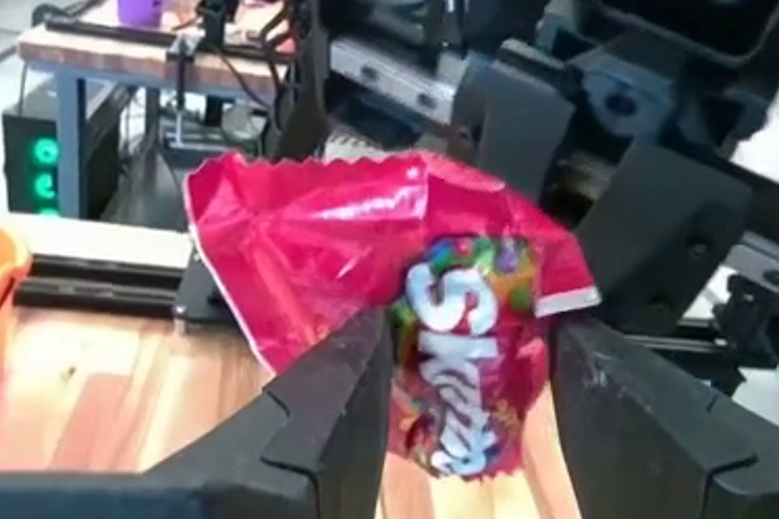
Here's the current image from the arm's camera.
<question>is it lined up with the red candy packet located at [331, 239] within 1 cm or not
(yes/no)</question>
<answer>no</answer>
